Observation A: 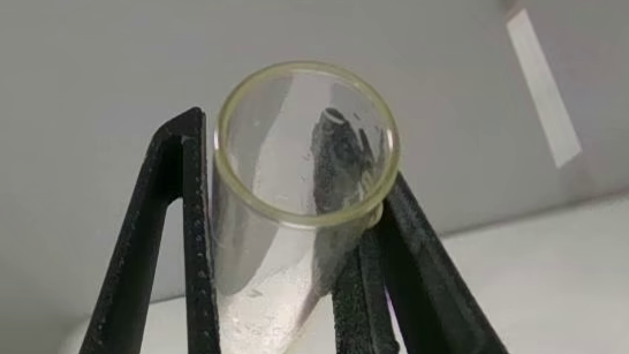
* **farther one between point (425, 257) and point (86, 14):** Point (86, 14)
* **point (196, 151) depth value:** 11.5 centimetres
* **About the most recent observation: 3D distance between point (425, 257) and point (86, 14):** 32.7 centimetres
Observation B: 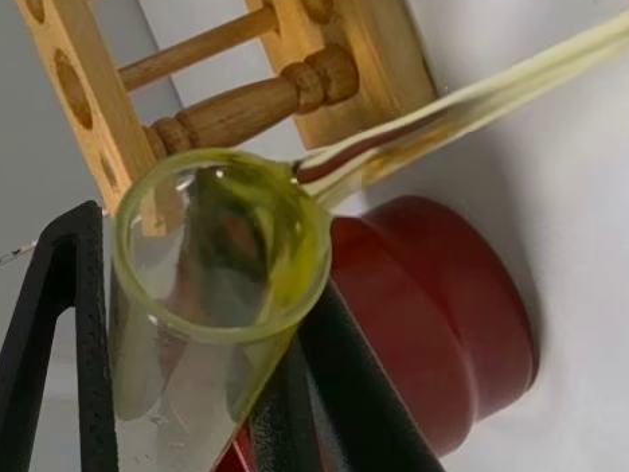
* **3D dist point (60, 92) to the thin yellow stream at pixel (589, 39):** 12.8 centimetres
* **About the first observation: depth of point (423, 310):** 9.5 centimetres
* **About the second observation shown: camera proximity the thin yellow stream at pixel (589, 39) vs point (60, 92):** The thin yellow stream at pixel (589, 39)
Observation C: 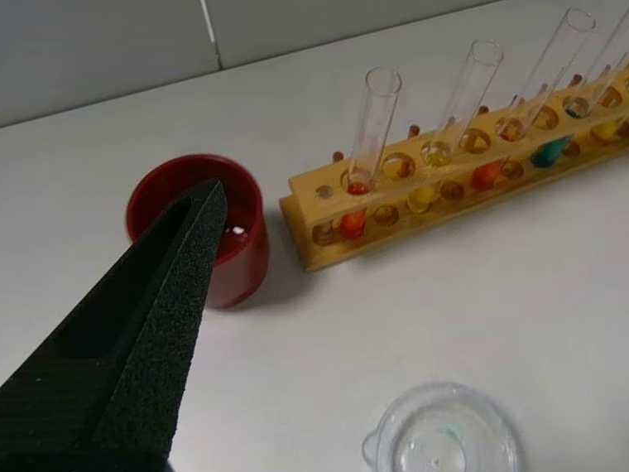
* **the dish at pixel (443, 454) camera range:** 35.6 centimetres
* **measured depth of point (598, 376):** 37.4 centimetres
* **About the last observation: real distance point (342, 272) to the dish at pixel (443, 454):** 14.9 centimetres
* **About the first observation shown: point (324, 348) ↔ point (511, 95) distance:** 19.5 centimetres
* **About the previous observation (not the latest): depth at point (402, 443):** 9.1 centimetres
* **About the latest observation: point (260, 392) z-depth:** 38.3 centimetres
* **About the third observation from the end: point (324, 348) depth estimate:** 48.5 centimetres
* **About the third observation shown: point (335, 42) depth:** 51.9 centimetres
